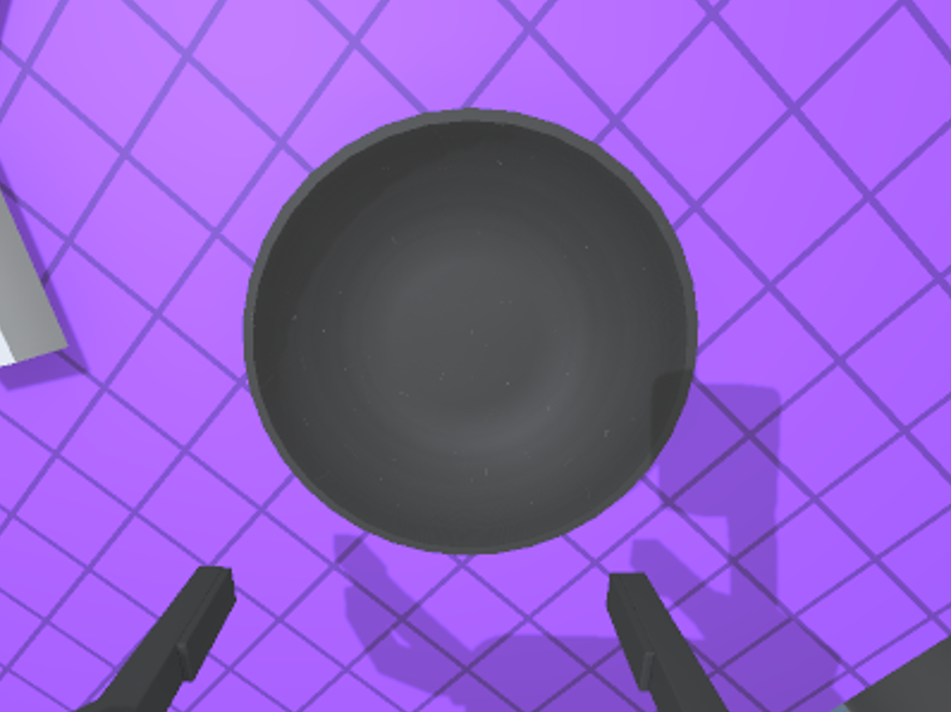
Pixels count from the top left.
**From where the fingers are now, what move reaches the bowl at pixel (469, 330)? Give all three directions.
A: right by 15 millimetres, up by 61 millimetres and forward by 62 millimetres B: right by 15 millimetres, down by 61 millimetres and forward by 62 millimetres**
A

**What forward advance puts the fingertips level with the spot at pixel (598, 120)?
A: 44 millimetres B: 103 millimetres C: 158 millimetres D: 67 millimetres**
D

**Would you say the spot at pixel (1, 106) is less than 400 millimetres from the gripper's fingertips?
A: Yes B: No**
A

